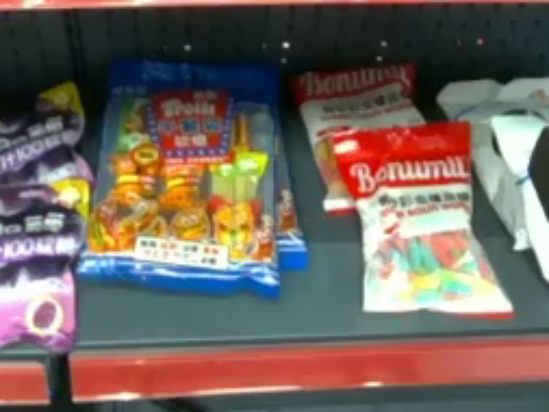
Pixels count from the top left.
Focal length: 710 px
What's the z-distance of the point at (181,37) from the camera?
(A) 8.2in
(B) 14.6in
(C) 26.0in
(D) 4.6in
C

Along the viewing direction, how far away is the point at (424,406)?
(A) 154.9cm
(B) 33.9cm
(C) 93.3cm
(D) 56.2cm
C

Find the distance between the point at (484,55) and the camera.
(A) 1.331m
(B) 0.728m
B

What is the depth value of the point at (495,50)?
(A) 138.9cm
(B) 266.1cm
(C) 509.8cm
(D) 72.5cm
D

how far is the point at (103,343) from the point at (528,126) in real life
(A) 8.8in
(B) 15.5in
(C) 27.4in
B

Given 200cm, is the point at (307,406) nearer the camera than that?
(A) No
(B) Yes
B

